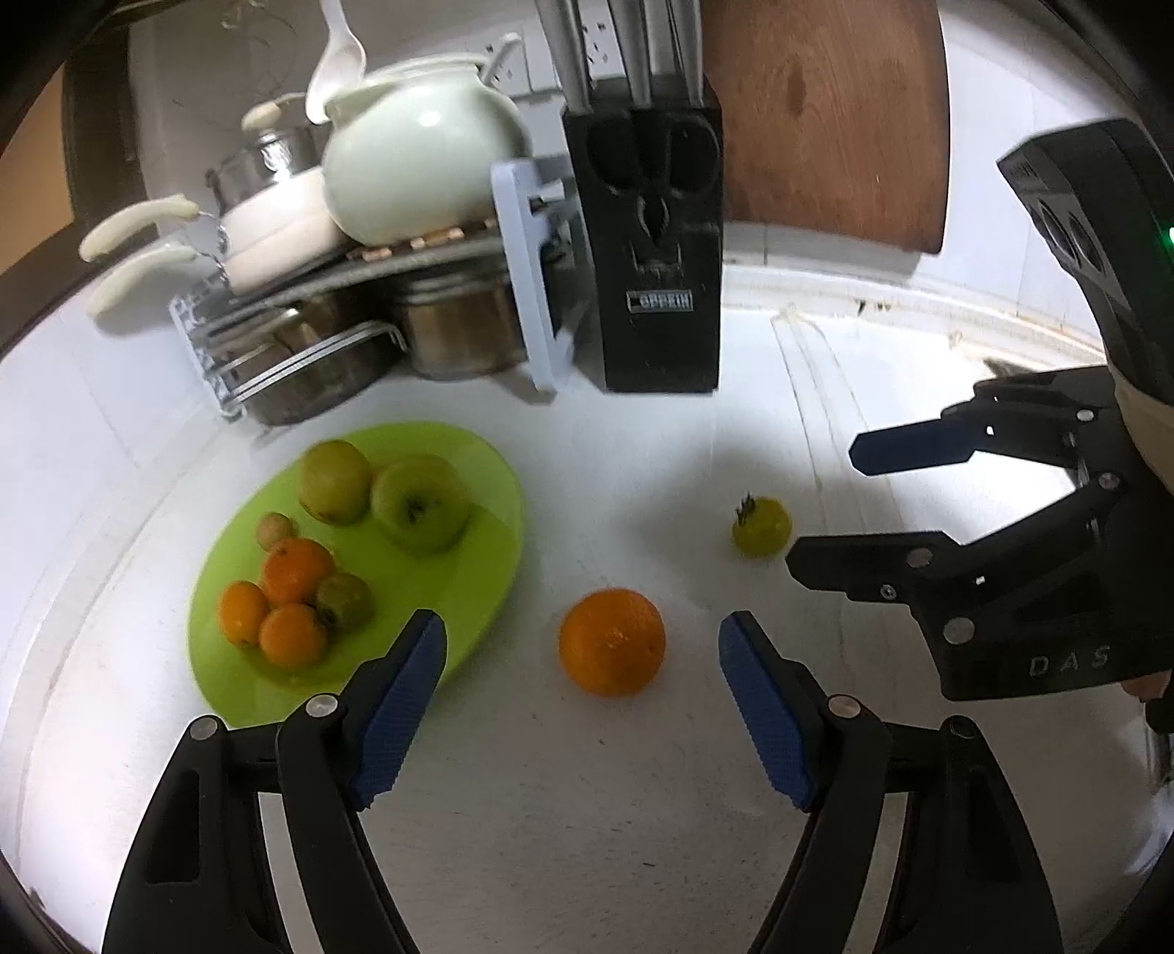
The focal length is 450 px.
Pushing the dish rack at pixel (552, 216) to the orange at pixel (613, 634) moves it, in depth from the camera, closer
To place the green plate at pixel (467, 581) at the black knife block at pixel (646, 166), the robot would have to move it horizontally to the right in the image.
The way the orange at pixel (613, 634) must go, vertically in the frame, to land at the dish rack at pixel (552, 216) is up.
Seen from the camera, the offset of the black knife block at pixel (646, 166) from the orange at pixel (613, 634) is 2 cm to the right, 23 cm up and 5 cm forward.
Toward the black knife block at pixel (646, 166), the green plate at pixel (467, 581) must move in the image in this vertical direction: up.
